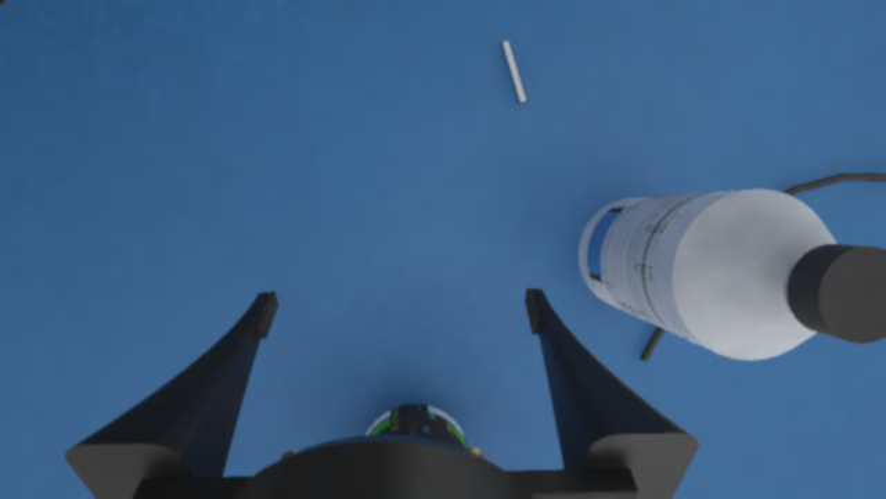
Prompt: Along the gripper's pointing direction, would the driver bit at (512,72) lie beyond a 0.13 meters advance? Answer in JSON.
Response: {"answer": true}

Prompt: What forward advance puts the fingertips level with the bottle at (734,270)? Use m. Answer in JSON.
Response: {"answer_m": 0.016}

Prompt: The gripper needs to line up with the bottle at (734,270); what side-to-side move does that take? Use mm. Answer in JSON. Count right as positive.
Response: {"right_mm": 119}

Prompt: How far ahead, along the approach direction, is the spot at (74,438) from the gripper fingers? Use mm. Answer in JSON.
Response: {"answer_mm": 58}

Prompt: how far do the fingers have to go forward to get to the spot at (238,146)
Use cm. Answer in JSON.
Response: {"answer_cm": 15.2}

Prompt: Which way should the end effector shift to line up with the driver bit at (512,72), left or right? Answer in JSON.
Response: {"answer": "right"}

